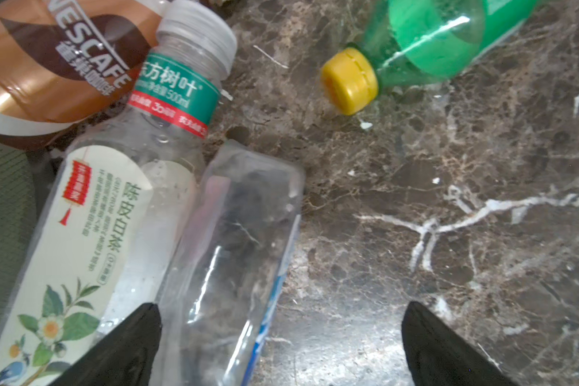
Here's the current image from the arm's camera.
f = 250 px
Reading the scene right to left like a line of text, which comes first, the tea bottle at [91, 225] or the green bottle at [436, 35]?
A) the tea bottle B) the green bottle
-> B) the green bottle
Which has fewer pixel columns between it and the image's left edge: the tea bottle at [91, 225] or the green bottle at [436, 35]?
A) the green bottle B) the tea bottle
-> B) the tea bottle
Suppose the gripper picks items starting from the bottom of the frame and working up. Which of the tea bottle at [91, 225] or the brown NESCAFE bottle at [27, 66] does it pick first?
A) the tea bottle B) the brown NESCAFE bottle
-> A) the tea bottle
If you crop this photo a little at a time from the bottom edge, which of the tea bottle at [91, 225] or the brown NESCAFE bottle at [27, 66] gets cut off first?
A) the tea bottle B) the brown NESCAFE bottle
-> A) the tea bottle
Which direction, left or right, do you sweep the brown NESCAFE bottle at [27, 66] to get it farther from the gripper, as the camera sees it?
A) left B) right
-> A) left
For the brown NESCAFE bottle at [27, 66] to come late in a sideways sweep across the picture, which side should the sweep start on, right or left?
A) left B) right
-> B) right
